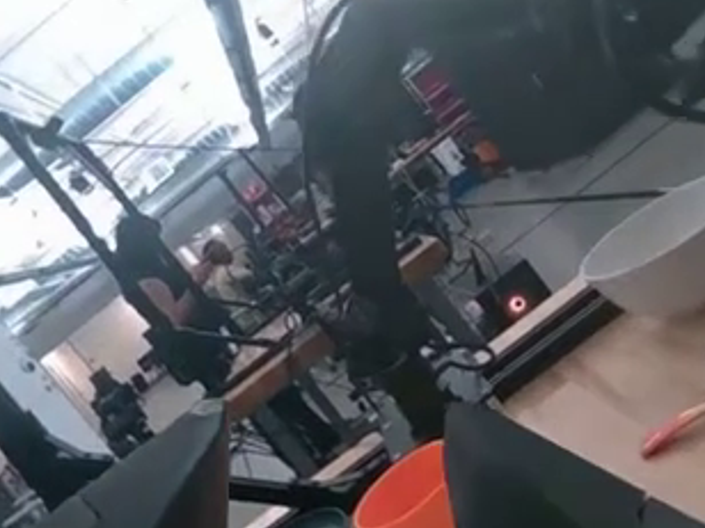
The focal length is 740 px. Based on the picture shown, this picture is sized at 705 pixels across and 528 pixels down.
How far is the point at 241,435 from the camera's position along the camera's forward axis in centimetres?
215.0

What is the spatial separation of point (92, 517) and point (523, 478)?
45 mm

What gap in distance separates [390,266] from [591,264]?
0.608ft

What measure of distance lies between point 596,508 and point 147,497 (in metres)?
0.043

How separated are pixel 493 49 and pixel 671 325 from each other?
31.6 centimetres

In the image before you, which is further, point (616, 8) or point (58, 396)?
point (58, 396)

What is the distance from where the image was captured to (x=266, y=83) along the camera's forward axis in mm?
5089

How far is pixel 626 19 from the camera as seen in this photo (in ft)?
1.324

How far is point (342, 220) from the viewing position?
657mm

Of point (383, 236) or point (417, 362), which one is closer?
point (383, 236)

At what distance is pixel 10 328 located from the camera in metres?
5.078

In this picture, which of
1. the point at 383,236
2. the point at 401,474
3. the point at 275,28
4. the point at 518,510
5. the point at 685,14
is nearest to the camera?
the point at 518,510

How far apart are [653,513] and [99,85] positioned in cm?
529.2

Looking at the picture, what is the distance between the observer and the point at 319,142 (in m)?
0.608

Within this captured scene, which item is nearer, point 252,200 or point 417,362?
point 417,362

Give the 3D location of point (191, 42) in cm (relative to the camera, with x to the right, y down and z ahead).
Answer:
(-110.8, -150.5, 502.6)

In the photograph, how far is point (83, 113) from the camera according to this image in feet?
16.156

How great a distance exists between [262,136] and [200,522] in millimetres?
5204

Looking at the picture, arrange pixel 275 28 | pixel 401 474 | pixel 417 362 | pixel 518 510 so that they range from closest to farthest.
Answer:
pixel 518 510 < pixel 401 474 < pixel 417 362 < pixel 275 28

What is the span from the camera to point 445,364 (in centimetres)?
79.1

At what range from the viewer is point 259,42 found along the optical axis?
4.954 metres

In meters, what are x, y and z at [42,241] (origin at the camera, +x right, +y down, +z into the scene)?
(-2.210, -0.164, 5.089)

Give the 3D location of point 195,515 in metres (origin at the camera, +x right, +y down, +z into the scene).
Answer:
(-0.017, 0.027, 0.076)
